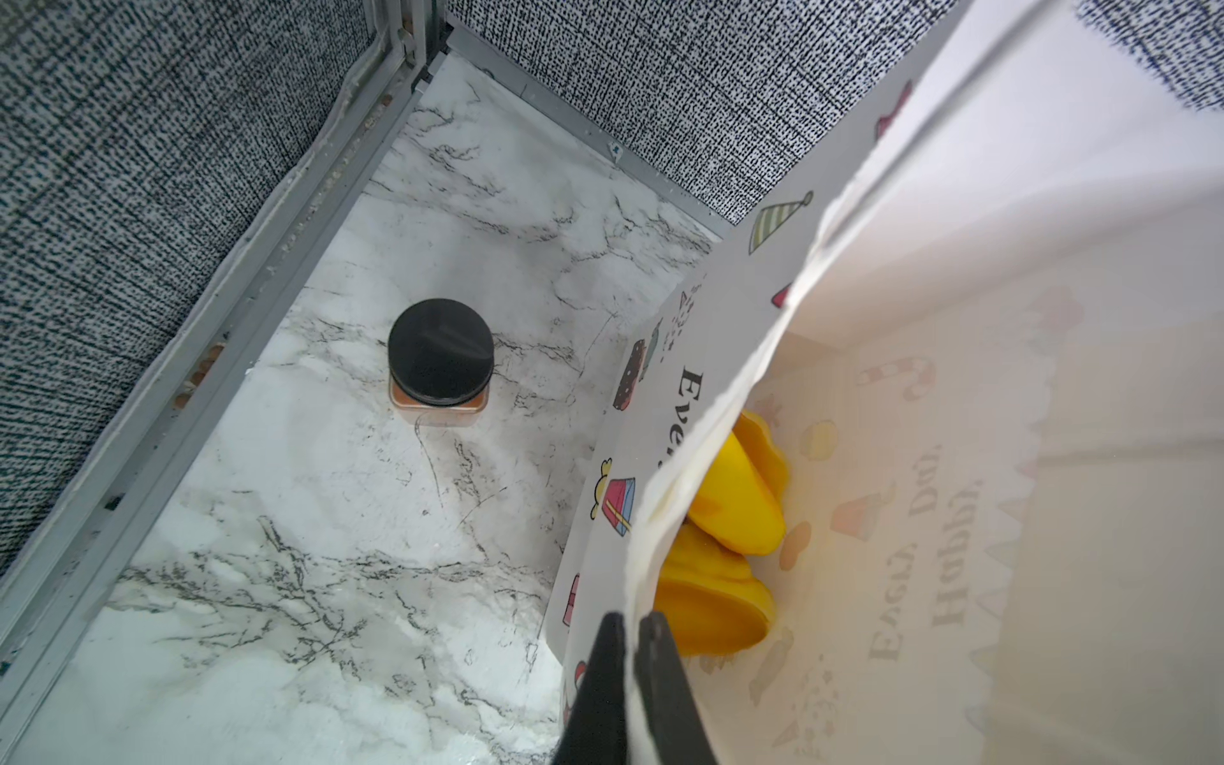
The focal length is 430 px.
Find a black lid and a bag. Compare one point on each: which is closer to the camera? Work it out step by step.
Black lid: pixel (440, 343), depth ≈ 18.1 cm
Bag: pixel (1026, 203), depth ≈ 11.4 cm
Compare the depths: 11.4 < 18.1
Closer to the camera: bag
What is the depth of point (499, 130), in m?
0.32
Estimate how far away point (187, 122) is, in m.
0.23
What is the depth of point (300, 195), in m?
0.31
